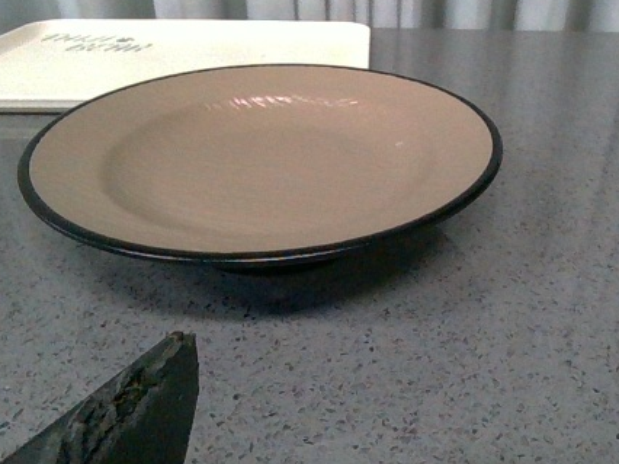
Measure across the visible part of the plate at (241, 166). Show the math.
Actual size ~ 20.6 cm
Edge pixels: (19, 180), (501, 152)
Apparent size = sqrt((501 - 19)**2 + (180 - 152)**2) = 483 px
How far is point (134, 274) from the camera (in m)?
0.263
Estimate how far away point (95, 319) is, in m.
0.236
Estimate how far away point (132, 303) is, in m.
0.244
